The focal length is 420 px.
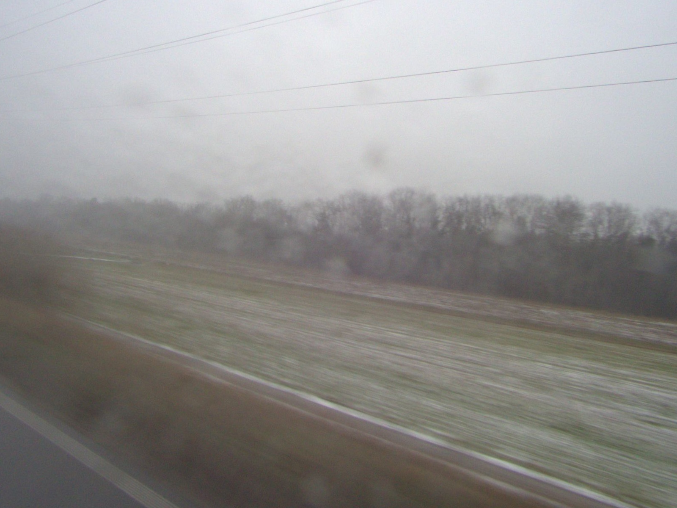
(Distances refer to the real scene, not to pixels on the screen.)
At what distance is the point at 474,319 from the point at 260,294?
945 inches

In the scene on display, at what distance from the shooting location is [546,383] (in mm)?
20854

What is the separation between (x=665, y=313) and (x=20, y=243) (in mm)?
94612

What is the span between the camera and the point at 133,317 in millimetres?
24979

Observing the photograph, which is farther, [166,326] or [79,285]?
[166,326]

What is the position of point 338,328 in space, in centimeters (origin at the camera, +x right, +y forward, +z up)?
(2, 3010, -522)

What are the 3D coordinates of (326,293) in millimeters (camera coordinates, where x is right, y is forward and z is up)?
(-1600, 56447, -5150)

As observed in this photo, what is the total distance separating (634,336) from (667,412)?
34341 millimetres

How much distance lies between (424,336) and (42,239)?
24309mm

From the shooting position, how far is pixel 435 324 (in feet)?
121

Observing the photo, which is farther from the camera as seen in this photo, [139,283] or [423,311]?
[423,311]

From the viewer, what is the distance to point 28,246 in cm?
1256

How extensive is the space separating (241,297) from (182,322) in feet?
53.1

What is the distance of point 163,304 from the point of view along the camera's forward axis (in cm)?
3076

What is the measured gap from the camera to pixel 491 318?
4893 cm

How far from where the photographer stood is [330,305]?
43192 millimetres

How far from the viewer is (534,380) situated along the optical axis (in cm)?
2111

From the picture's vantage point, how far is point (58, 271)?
1275 cm

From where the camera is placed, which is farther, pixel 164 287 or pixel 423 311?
pixel 423 311

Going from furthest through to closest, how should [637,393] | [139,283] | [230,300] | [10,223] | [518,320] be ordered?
[518,320] > [139,283] > [230,300] > [637,393] > [10,223]

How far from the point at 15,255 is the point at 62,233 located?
1.33 m

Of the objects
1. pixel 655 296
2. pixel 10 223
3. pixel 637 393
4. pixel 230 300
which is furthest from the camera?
pixel 655 296

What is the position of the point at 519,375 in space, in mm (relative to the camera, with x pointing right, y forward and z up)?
(9628, 21838, -6239)
